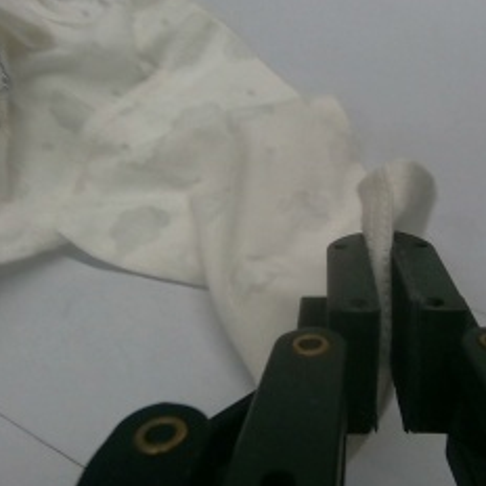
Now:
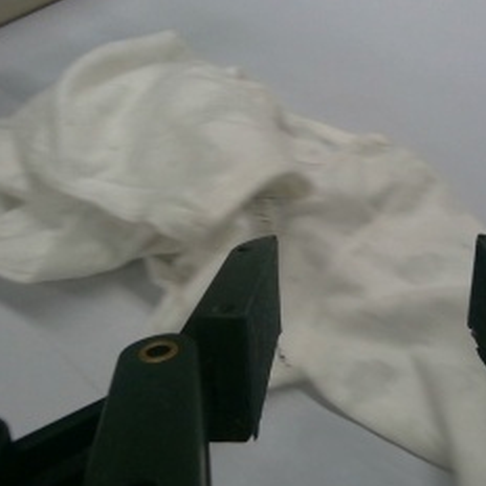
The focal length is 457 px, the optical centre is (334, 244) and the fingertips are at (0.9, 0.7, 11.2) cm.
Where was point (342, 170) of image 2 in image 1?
[102, 23]
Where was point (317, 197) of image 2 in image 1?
[61, 51]
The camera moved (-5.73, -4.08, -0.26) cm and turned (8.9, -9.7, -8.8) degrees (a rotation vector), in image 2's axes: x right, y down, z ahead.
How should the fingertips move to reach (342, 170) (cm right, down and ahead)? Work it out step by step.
In image 1: (102, 23)
Lens distortion: small
With the camera's turn undone = (102, 23) rotated by (-8.9, 9.7, 8.8) degrees = (229, 92)
Disparity in x = 229 - 342 = -113 px
Pixels from centre = 229 - 334 = -105 px
Depth = (focal length × move right - pixels from centre × move ahead) / disparity = (457 × (-5.73) - (-105) × (-0.26)) / (-113) = (-2618.61 - 27.3) / (-113) = -2645.91 / (-113) = 23.4 cm
Right of the camera = (x - centre x) × depth / focal length = (342 - 334) × 23.4 / 457 = 0.4 cm
Down from the camera = (y - centre y) × depth / focal length = (170 - 244) × 23.4 / 457 = -3.8 cm
Offset = (right, down, depth) - fingertips = (0.4, -3.8, 23.4) - (0.9, 0.7, 11.2) = (-0.5, -4.5, 12.2) cm
Would the fingertips close on that exact spot? no
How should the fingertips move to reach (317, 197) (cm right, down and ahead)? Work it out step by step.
In image 1: (61, 51)
Lens distortion: small
With the camera's turn undone = (61, 51) rotated by (-8.9, 9.7, 8.8) degrees = (191, 112)
Disparity in x = 191 - 317 = -126 px
Pixels from centre = 191 - 334 = -143 px
Depth = (focal length × move right - pixels from centre × move ahead) / disparity = (457 × (-5.73) - (-143) × (-0.26)) / (-126) = (-2618.61 - 37.18) / (-126) = -2655.79 / (-126) = 21.1 cm
Right of the camera = (x - centre x) × depth / focal length = (317 - 334) × 21.1 / 457 = -0.8 cm
Down from the camera = (y - centre y) × depth / focal length = (197 - 244) × 21.1 / 457 = -2.2 cm
Offset = (right, down, depth) - fingertips = (-0.8, -2.2, 21.1) - (0.9, 0.7, 11.2) = (-1.7, -2.9, 9.9) cm
Would the fingertips close on that exact spot? no
